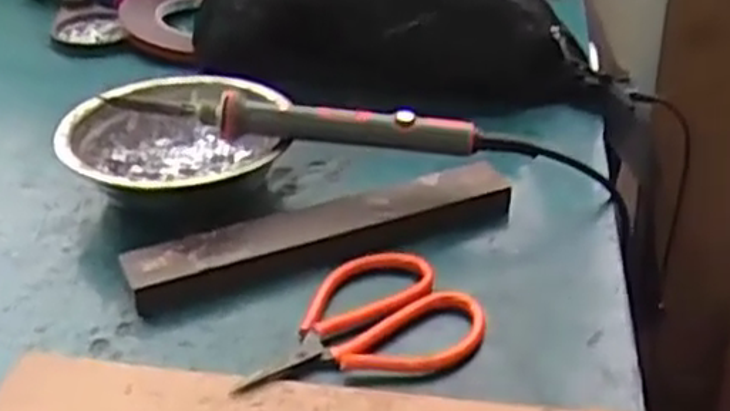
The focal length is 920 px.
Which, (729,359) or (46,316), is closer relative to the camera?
(46,316)

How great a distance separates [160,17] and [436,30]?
21.9 cm

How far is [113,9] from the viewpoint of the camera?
0.732 metres

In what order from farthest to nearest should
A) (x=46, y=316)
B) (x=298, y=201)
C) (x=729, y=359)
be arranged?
(x=729, y=359), (x=298, y=201), (x=46, y=316)

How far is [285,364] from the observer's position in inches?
16.08

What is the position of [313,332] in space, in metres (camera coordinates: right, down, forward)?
(-0.023, 0.057, 0.425)

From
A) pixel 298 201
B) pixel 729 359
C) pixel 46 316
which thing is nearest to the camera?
pixel 46 316

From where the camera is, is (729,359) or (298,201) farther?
(729,359)

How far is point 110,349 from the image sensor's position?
0.424m

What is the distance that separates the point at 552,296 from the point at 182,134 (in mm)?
245

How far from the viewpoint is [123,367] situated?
0.411 meters

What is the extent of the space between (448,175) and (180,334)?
17.2 centimetres

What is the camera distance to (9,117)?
622mm

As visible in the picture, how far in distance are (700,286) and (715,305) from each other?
0.028m

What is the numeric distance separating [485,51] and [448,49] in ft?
0.085

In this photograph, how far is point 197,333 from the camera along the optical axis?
0.434m

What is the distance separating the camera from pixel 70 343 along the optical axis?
42.6cm

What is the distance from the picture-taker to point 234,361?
16.37 inches

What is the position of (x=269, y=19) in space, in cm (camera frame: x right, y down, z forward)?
(-6.6, -13.1, 64.3)

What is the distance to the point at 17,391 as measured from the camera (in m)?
0.397

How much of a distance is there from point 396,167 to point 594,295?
0.138m

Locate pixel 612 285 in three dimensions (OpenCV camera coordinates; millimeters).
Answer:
(125, 40, 462)
